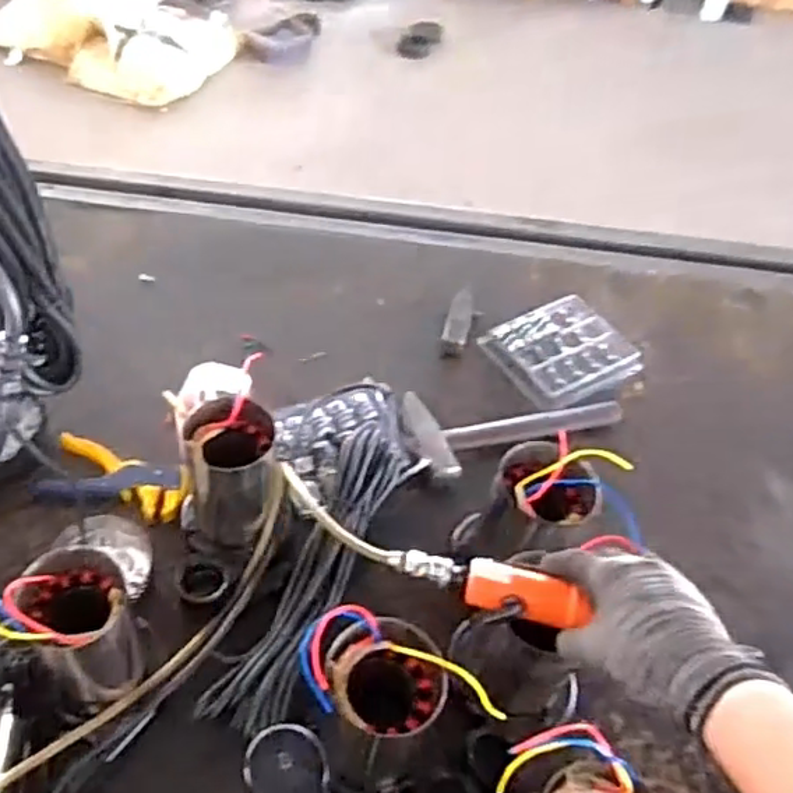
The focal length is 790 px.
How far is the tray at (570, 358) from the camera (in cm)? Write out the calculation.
Opposite edges: (528, 310), (608, 396)
Real size ≈ 15.8 cm
Size in pixels = √((608 - 528)² + (396 - 310)²) = 117 px
Distance from the camera = focal length · real size / size in pixels = 790 · 15.8 / 117 = 106.7 cm
